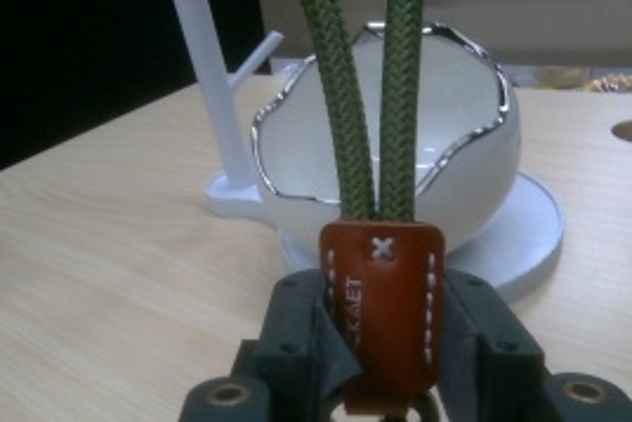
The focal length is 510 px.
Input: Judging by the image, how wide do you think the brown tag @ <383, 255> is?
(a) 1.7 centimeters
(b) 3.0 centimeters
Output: a
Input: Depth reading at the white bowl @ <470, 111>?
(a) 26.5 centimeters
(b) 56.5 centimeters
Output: a
